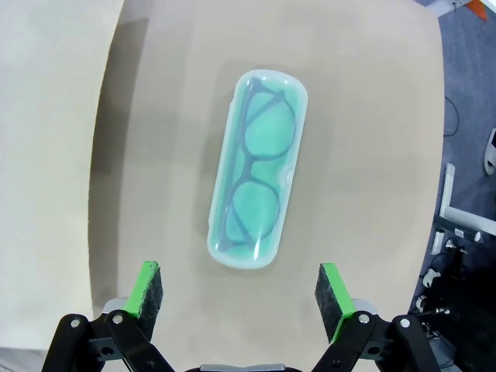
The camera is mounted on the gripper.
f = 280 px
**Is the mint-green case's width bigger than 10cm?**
no

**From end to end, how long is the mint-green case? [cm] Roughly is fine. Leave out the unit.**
17

